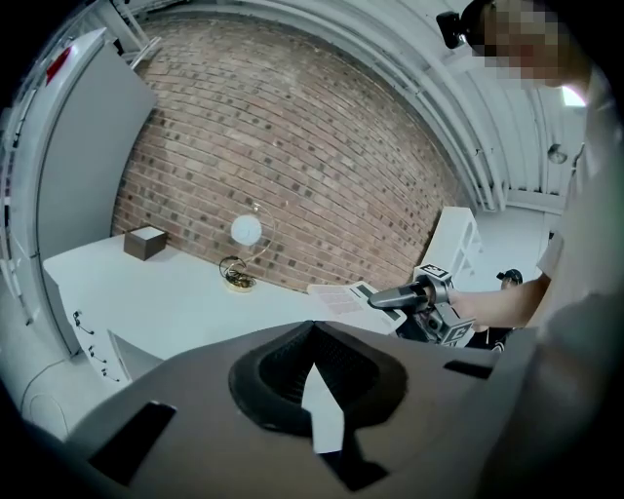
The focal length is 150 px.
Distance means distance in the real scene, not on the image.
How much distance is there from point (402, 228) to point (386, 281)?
1.511 ft

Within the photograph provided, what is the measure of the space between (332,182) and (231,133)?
2.076 ft

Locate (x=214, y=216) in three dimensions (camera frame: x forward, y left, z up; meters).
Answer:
(0.687, 0.531, 0.175)

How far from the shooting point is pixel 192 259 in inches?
25.94

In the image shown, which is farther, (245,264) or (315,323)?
(245,264)

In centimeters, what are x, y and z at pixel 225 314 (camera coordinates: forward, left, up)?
(47.1, 32.5, -23.9)

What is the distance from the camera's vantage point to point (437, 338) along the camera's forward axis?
181 mm

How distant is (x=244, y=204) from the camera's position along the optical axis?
71.9cm

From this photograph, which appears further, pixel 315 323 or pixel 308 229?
pixel 308 229

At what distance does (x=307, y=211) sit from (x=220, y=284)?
0.597 metres

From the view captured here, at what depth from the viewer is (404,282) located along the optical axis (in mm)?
1258

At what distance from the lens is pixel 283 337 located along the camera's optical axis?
8.0 centimetres

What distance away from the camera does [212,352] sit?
0.056 m

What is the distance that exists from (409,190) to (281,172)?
0.989 metres

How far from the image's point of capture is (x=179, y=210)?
616 mm

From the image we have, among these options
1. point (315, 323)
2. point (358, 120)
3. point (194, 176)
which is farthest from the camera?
point (358, 120)

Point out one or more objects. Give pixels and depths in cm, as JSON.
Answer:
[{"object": "calculator", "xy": [338, 297], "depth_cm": 23.3}]

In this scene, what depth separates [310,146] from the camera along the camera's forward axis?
2.405 ft
